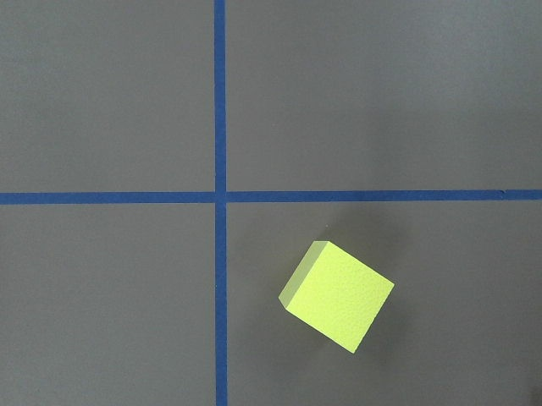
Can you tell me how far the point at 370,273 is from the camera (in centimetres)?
29.5

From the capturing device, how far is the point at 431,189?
367 mm

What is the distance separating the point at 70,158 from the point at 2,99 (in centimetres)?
7.9

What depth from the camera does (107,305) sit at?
34.0 centimetres

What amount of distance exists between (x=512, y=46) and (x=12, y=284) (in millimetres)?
511

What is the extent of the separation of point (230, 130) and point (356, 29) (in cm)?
15.3

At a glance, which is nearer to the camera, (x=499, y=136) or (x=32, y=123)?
(x=32, y=123)

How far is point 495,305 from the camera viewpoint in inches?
14.41

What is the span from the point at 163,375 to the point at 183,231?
126 mm

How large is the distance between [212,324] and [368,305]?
139 millimetres

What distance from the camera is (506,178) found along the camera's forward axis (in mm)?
373

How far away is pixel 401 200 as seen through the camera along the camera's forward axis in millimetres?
365

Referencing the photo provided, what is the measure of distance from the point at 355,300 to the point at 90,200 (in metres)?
0.239

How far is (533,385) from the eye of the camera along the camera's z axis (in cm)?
36.5

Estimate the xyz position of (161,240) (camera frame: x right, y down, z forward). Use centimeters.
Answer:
(-9.7, 3.2, 34.6)

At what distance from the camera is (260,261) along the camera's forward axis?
35.2cm

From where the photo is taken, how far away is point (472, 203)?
14.55 inches

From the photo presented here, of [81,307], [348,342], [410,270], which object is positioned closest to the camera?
[348,342]

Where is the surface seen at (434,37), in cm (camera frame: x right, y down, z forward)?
(15.6, -16.0, 37.6)

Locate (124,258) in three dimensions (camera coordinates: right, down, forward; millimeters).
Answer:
(-128, 47, 343)

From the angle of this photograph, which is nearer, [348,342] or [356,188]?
[348,342]

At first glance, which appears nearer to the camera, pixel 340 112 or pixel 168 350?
pixel 168 350

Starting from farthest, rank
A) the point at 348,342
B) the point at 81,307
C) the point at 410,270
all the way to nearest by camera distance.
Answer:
1. the point at 410,270
2. the point at 81,307
3. the point at 348,342
